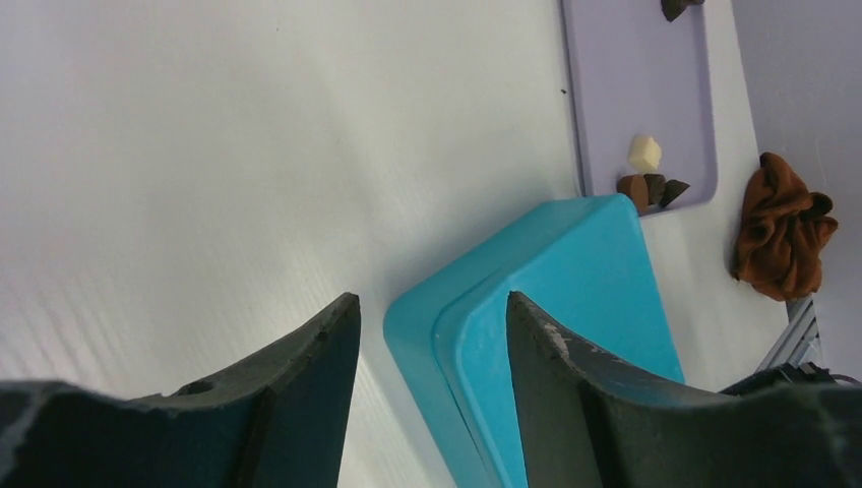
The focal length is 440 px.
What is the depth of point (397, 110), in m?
0.271
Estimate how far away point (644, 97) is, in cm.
41.8
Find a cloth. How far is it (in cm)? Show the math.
Position in the image: (788, 228)
Edge pixels: (766, 294), (800, 179)
Size in pixels = √((800 - 766)² + (294 - 179)²) = 120 px
Physical size ≈ 14.6 cm
Depth = focal length × physical size / size in pixels = 440 × 14.6 / 120 = 53.5 cm
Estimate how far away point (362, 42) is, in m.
0.258
